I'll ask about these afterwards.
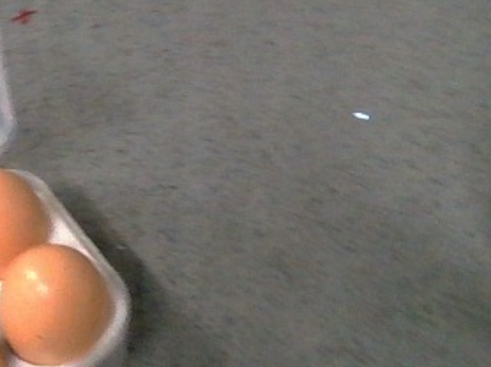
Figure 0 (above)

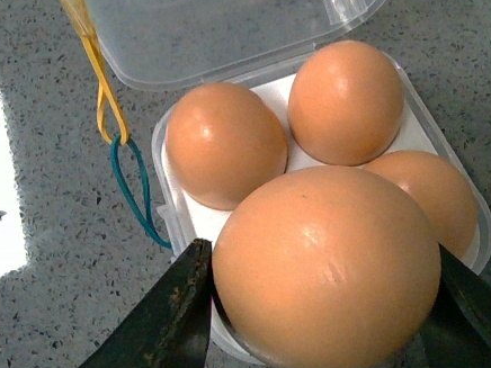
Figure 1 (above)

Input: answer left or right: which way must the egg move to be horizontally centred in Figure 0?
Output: right
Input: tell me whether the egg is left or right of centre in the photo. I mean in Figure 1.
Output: right
